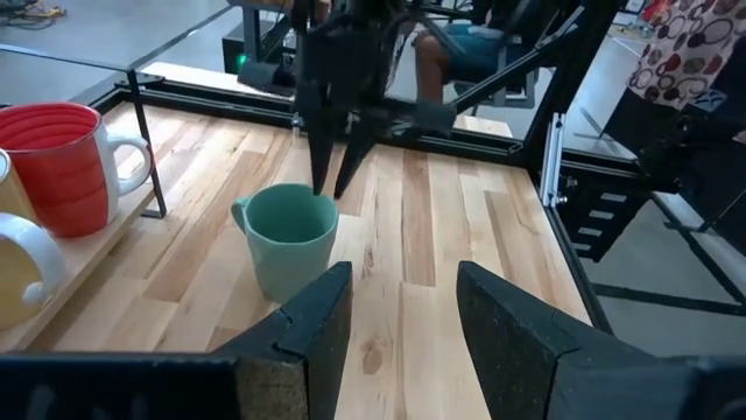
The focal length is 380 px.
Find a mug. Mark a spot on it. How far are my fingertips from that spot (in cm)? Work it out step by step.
Where the fingertips would meet: at (410, 279), depth ≈ 11.0 cm
Mug: at (76, 165), depth ≈ 30.9 cm
Ahead = object depth - fingertip depth = 30.9 - 11.0 = 19.9 cm
Right of the fingertips ≈ -25.8 cm
Down from the fingertips ≈ -5.9 cm
Total distance = √(ahead² + right² + down²) = √(19.9² + (-25.8)² + (-5.9)²) = 33.1 cm
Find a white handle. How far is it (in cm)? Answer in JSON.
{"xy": [21, 232], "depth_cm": 23.1}
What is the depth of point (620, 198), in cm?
70.0
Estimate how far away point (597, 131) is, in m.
3.032
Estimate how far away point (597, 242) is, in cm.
76.1
